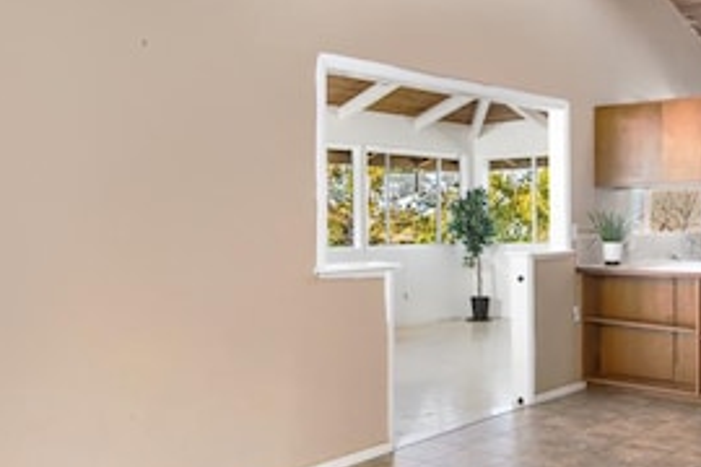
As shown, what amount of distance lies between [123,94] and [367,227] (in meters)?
6.60

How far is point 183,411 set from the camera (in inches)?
146

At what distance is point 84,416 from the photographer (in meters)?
3.42

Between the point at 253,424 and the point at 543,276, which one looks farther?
the point at 543,276

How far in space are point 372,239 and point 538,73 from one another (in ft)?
15.3

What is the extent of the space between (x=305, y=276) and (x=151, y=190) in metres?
0.93

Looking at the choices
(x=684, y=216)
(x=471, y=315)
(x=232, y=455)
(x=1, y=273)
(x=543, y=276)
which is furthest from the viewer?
(x=471, y=315)

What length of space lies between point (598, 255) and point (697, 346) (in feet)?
3.36

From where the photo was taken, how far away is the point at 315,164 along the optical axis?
4.18 metres

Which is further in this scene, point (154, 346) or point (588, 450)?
point (588, 450)

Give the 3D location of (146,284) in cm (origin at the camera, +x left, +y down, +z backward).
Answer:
(85, 21, -358)

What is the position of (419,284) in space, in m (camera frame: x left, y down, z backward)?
(-0.91, 0.64, -10.36)

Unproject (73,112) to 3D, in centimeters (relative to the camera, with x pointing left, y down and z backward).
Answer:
(109, -48, -338)

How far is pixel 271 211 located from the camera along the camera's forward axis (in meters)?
4.01

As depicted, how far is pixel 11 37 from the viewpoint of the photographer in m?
3.22

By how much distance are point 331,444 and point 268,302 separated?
87 cm

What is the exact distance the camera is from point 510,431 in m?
4.92

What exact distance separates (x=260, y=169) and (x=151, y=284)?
0.76 meters

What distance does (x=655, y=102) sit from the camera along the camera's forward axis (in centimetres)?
596

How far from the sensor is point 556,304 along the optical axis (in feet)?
19.2

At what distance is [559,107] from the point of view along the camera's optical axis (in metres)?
5.93

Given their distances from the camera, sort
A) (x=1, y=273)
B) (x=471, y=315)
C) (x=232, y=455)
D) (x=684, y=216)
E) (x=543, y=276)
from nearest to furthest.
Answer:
(x=1, y=273), (x=232, y=455), (x=543, y=276), (x=684, y=216), (x=471, y=315)

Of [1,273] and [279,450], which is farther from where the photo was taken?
[279,450]
